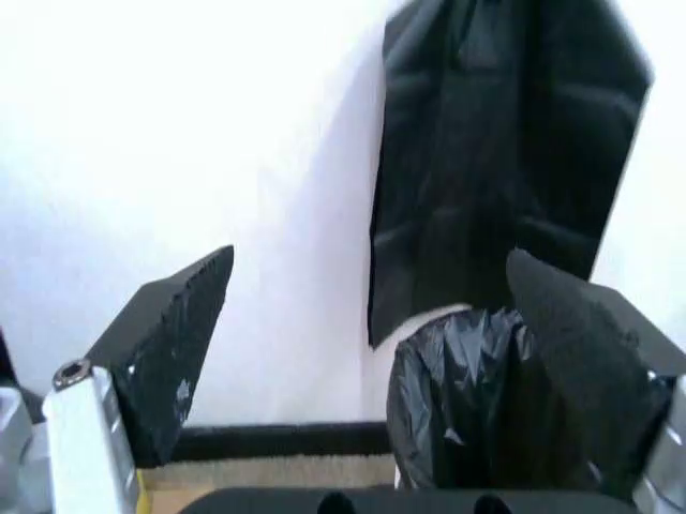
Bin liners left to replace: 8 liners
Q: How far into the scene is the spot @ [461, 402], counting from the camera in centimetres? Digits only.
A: 36.8
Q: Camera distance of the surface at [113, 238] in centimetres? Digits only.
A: 42.4
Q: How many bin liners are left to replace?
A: There are 8 liners left to replace.
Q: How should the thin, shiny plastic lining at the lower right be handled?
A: Grip it gently by a loose edge and lift slowly so the thin plastic doesn't tear.
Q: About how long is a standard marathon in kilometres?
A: About 42 kilometres
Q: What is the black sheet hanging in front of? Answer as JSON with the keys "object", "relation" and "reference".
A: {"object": "black sheet", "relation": "in front of", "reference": "wall"}
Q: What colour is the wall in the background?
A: White
